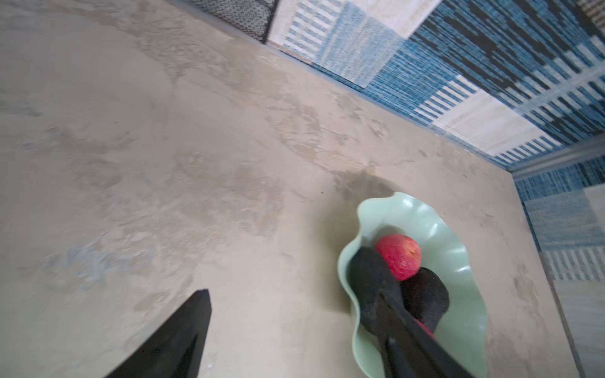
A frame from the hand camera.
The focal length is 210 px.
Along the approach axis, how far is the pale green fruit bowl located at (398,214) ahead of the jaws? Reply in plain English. Around 0.193 m forward.
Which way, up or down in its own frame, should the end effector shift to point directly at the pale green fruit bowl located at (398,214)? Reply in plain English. Move the gripper down.
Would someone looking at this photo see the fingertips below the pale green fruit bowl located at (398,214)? Yes.
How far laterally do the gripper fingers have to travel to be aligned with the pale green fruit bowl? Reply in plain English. 0.158 m to the right.
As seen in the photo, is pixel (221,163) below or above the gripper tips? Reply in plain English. In the photo, pixel (221,163) is above the gripper tips.
